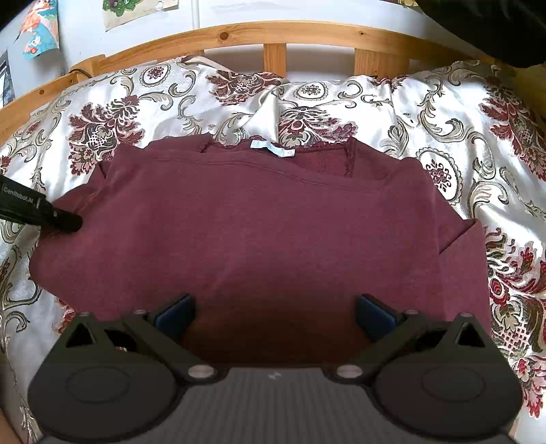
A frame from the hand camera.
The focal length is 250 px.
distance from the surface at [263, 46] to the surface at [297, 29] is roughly 0.08 m
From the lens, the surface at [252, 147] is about 0.29 m away.
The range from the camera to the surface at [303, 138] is 0.30 m.
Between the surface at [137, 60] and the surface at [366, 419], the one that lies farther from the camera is the surface at [137, 60].
